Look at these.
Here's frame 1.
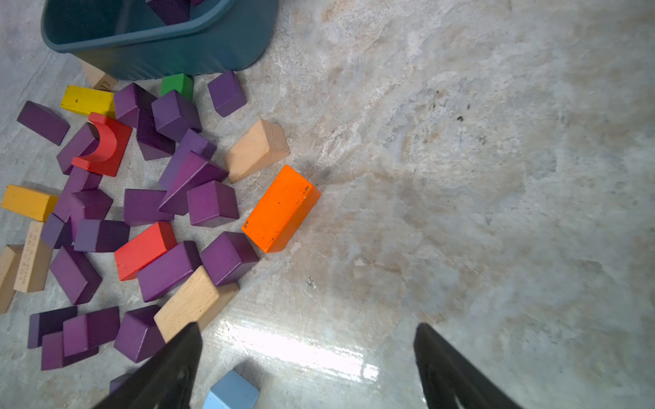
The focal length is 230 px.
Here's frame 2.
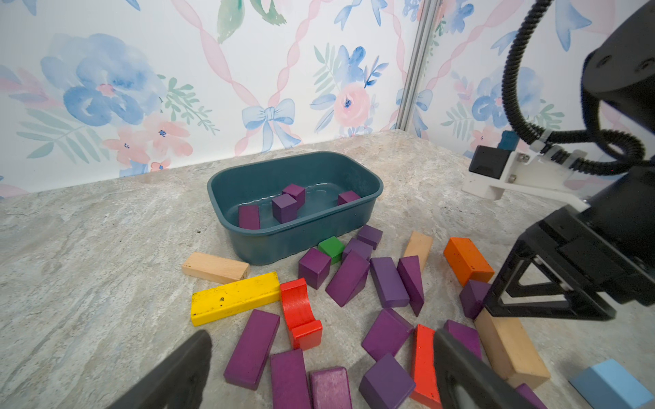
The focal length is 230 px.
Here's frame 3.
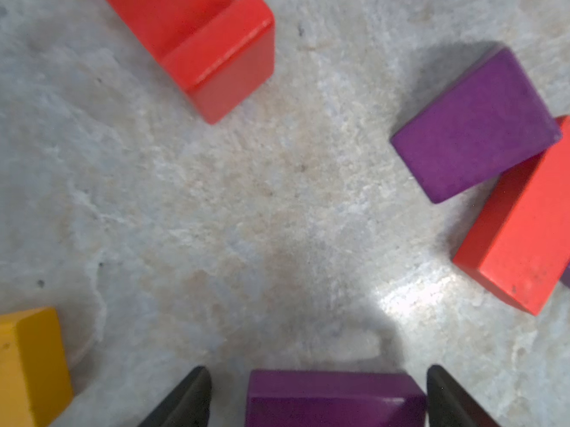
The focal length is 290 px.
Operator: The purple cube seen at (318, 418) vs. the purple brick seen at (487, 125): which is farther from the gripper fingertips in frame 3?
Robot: the purple brick
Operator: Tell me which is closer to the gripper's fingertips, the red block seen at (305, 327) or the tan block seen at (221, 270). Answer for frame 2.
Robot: the red block
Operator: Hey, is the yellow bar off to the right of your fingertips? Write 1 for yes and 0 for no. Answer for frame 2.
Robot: 0
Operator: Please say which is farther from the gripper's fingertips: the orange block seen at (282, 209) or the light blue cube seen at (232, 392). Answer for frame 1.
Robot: the light blue cube
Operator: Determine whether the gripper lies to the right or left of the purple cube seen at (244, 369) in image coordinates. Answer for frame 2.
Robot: right
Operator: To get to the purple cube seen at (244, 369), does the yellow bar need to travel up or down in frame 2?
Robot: down
